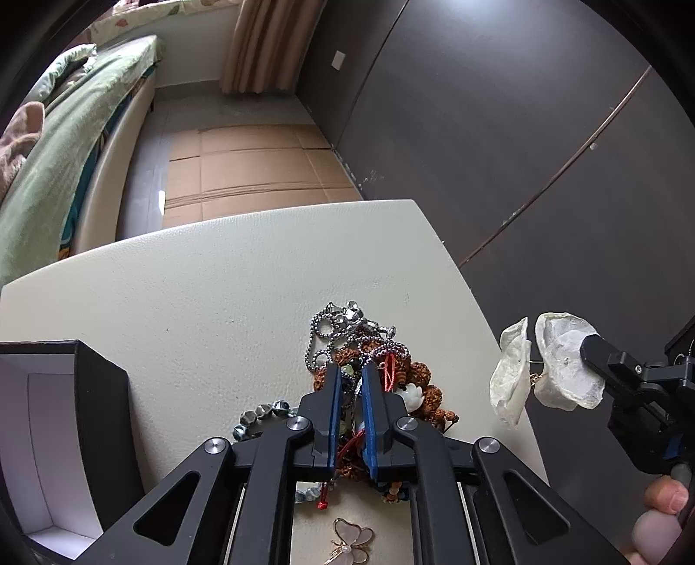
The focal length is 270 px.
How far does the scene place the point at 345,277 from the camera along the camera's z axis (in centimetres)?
19.4

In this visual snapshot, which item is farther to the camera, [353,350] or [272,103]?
[272,103]

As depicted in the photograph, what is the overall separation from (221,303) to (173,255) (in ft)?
0.17

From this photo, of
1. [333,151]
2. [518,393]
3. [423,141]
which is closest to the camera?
[518,393]

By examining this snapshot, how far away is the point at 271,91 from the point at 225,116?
38.4cm

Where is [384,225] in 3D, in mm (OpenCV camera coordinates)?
(31, -69, 232)

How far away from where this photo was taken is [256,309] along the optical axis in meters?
0.16

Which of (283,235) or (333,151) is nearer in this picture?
(283,235)

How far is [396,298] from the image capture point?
201mm

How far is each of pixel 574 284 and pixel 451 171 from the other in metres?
0.39

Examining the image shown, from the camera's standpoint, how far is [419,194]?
2.254 ft

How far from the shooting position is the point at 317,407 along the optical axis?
0.09 m

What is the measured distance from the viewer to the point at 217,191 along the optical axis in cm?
72.6

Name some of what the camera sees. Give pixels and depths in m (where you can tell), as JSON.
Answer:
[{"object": "dark wall", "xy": [478, 131], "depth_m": 0.466}, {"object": "cream table", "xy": [196, 283], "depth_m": 0.154}, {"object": "pink butterfly brooch", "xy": [352, 539]}, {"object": "floor", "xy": [248, 170], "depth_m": 0.809}]

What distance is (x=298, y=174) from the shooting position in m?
0.87

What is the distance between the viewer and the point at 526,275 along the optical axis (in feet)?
1.55

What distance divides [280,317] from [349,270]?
6.3 cm

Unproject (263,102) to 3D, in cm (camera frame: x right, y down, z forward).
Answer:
(-45.2, -105.5, 106.5)
